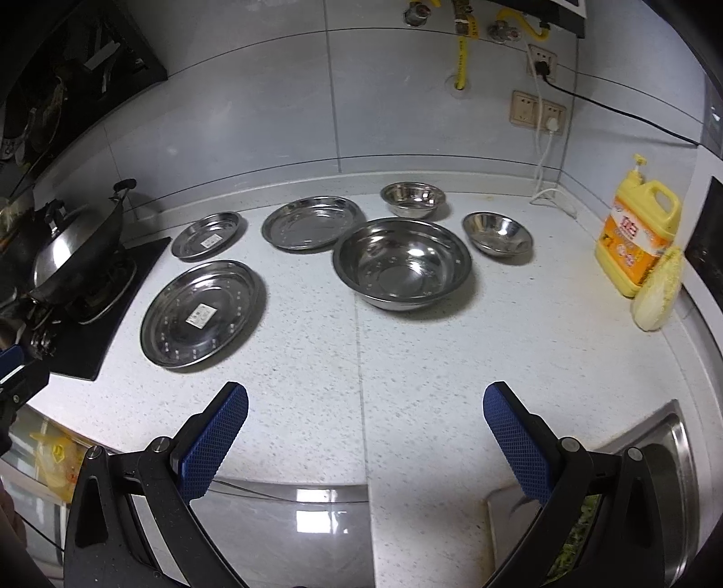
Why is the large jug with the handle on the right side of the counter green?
The jug is not green; it is yellow with an orange label.
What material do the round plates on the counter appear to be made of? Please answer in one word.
Metal
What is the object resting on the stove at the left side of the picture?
A wok with a lid
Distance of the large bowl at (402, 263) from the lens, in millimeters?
402
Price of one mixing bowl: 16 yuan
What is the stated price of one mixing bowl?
16 yuan
